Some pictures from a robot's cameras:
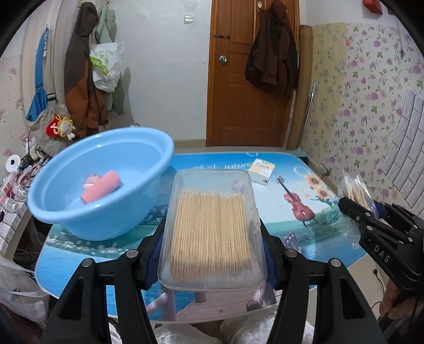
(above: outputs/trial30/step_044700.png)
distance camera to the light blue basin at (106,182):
25 cm.
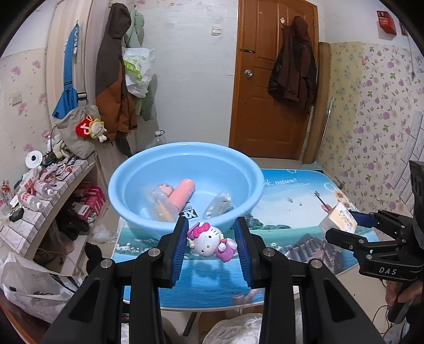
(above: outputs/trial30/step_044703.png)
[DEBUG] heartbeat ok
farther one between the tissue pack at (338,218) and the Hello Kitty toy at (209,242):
The tissue pack.
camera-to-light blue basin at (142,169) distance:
31 cm.
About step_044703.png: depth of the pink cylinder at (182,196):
31 cm.
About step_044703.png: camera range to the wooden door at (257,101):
142 cm.
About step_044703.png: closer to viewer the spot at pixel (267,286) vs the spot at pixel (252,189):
The spot at pixel (267,286).
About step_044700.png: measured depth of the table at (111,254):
17 cm.
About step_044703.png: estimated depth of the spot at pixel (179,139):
161 cm.
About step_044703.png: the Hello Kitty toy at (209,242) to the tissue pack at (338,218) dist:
16 cm.
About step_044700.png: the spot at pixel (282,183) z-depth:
32 cm.
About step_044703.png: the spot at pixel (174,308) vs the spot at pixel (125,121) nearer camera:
The spot at pixel (174,308).
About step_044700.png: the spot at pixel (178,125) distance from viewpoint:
151 cm.
